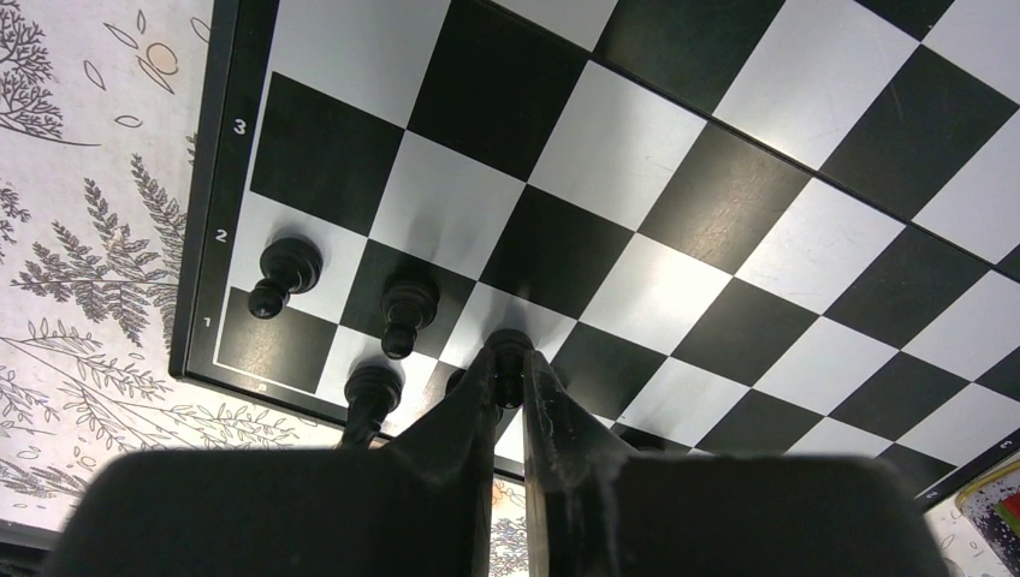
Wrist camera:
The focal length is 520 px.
the black chessman seen at (291, 259) maximum length:
2 centimetres
the black chessman seen at (291, 259) camera depth:
14 centimetres
